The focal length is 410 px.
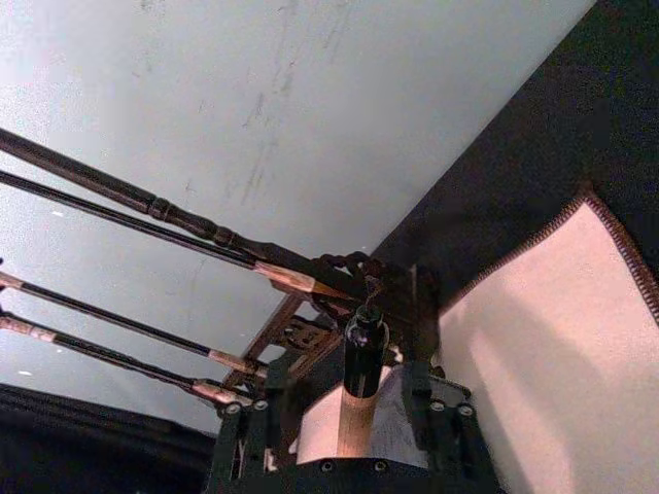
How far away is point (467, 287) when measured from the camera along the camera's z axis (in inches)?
10.66

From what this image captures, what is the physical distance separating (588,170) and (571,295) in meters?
0.074

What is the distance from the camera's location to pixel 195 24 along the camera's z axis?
1.038 ft

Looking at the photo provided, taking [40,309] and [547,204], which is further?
[40,309]

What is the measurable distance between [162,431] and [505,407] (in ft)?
3.344

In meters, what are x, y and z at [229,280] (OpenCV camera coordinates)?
(-0.135, 0.045, 0.558)

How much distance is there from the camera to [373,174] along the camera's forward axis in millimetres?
398

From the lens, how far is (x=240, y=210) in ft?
1.505

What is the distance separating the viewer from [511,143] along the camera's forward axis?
29.3cm

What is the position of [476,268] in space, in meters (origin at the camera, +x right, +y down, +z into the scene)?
(0.102, 0.014, 0.277)

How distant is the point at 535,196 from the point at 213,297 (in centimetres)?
46.6

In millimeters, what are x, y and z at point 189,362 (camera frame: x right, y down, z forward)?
(-261, 220, 768)

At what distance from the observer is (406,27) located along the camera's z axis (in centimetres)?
29.9

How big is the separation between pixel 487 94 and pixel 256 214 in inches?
10.35

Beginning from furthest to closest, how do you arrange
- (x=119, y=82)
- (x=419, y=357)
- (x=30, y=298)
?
(x=30, y=298), (x=119, y=82), (x=419, y=357)

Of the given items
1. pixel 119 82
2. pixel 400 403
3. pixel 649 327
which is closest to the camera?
pixel 649 327

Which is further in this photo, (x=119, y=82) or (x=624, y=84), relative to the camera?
(x=119, y=82)

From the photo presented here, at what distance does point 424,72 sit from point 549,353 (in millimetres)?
231

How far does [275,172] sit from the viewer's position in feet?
1.356

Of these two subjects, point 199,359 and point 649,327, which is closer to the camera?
point 649,327

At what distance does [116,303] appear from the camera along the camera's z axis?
2.094ft

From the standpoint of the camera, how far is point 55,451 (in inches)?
36.62

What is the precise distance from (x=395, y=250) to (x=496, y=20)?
0.696 ft
